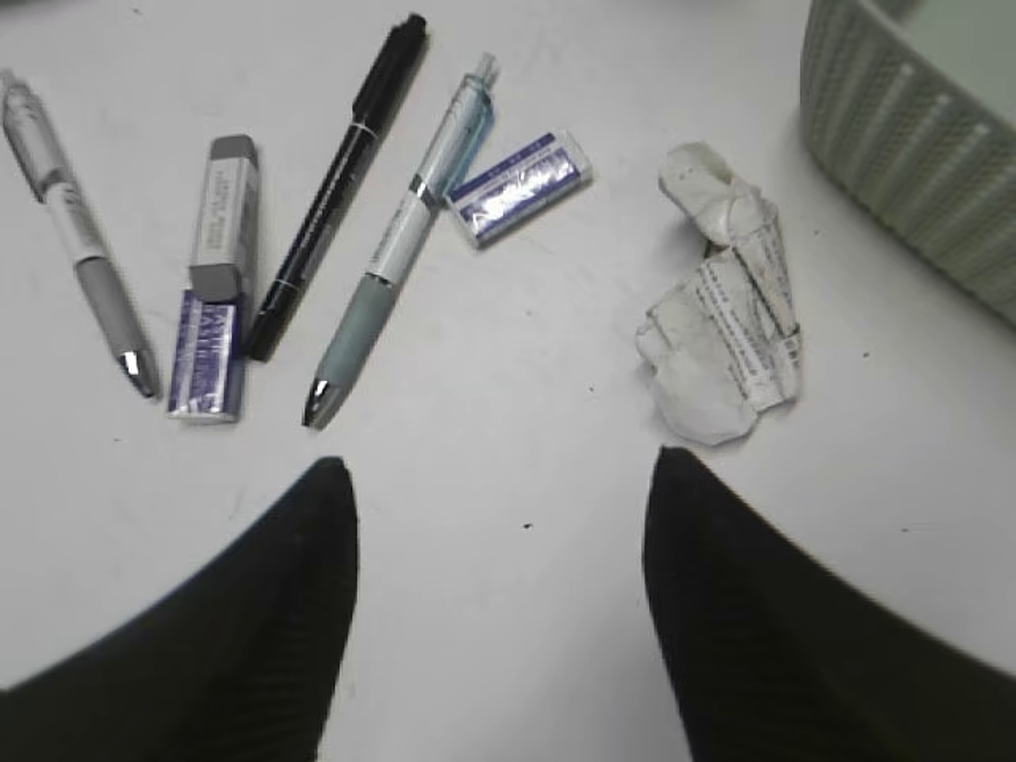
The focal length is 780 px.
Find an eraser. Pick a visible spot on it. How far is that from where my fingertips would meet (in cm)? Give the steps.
Where the fingertips would meet: pixel (504, 515), depth ≈ 12.1 cm
Eraser: pixel (545, 170), depth ≈ 26.5 cm
Forward = object depth − fingertip depth = 26.5 − 12.1 = 14.4 cm
Right of the fingertips ≈ 1.3 cm
Down from the fingertips ≈ -8.7 cm
Distance = √(forward² + right² + down²) = √(14.4² + 1.3² + (-8.7)²) = 16.9 cm
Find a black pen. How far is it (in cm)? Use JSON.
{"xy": [392, 67], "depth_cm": 27.9}
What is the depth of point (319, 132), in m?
0.285
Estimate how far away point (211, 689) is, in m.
0.063
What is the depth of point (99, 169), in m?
0.289
